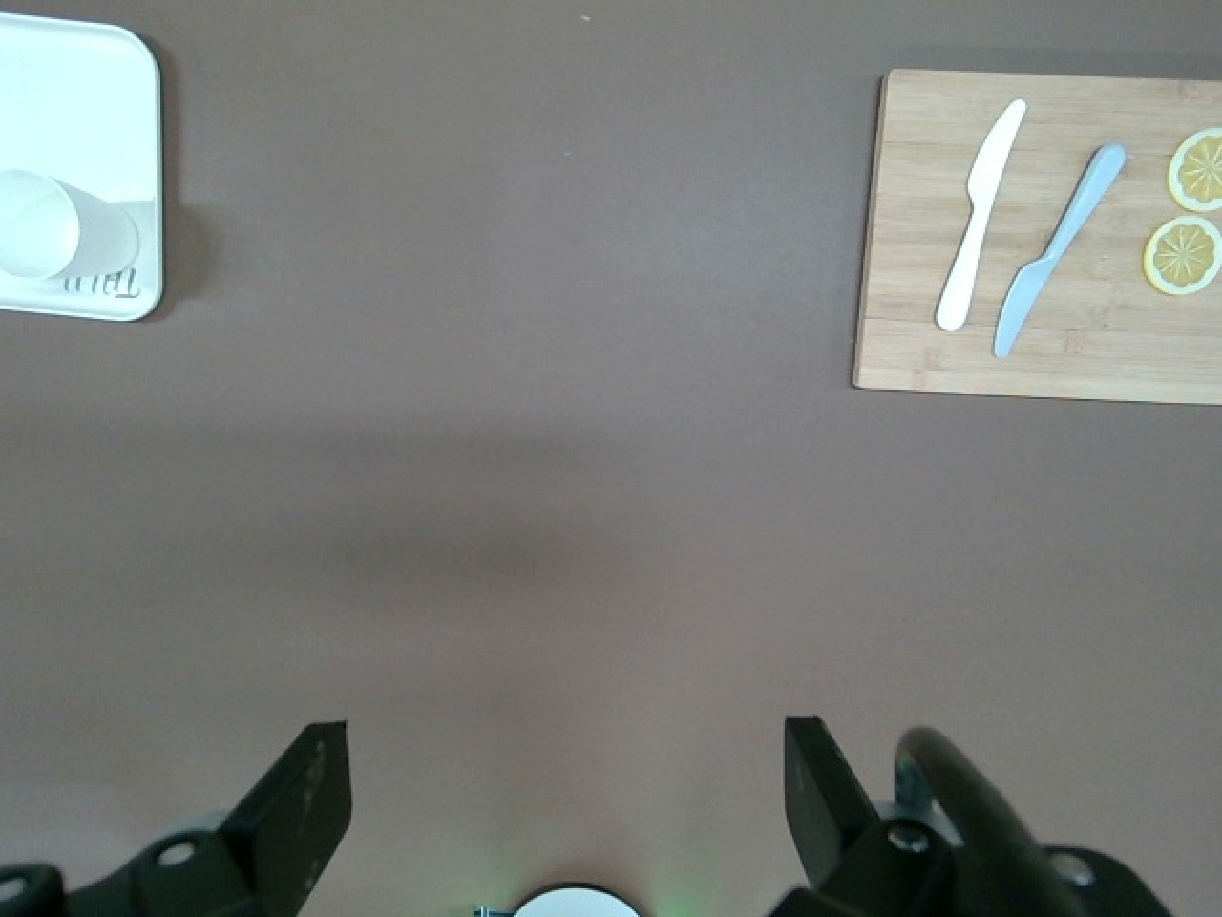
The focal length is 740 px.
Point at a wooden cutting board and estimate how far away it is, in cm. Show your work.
Position in the image: (1104, 335)
Edge pixels: (1037, 396), (1050, 78)
Apparent span = sqrt((1050 - 1037)**2 + (396 - 78)**2) = 318 px
Actual span ~ 24.0 cm
Depth = focal length * actual span / apparent span = 740 * 24.0 / 318 = 55.8 cm
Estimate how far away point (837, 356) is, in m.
0.60
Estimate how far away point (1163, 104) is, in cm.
55.1
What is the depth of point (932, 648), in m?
0.64
